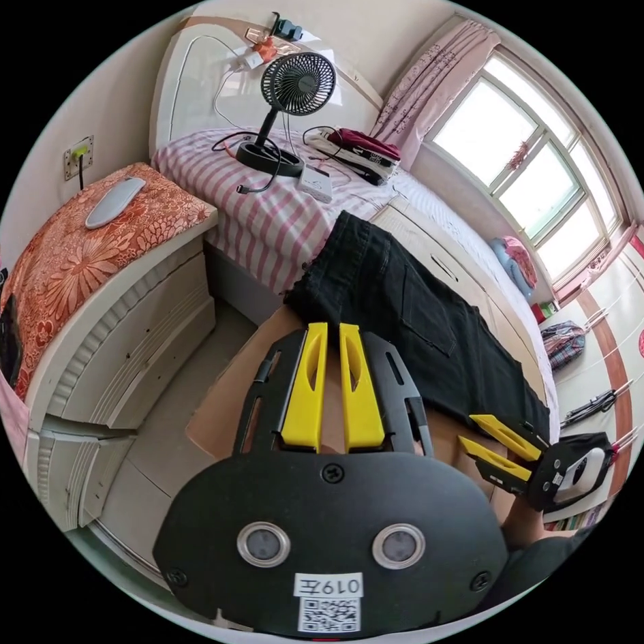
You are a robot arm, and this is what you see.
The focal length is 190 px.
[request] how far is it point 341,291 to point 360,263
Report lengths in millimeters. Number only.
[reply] 86
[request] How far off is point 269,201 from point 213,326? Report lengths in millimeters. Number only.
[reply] 811
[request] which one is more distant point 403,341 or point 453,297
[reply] point 453,297
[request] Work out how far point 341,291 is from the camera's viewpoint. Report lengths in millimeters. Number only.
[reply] 345
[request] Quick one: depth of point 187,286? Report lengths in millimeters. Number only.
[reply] 641
